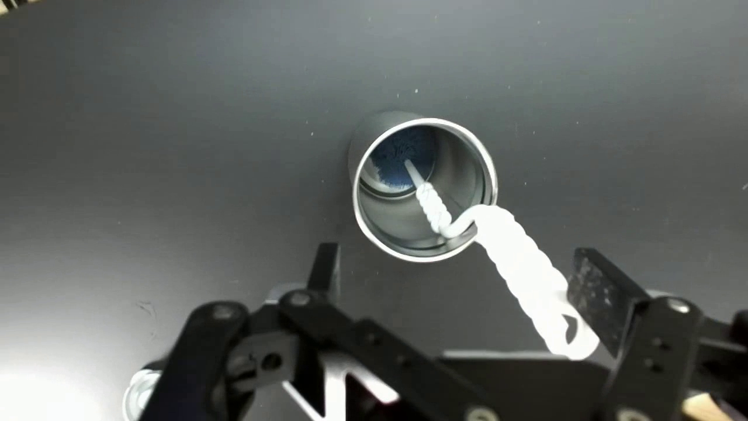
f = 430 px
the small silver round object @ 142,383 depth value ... 20.3 in
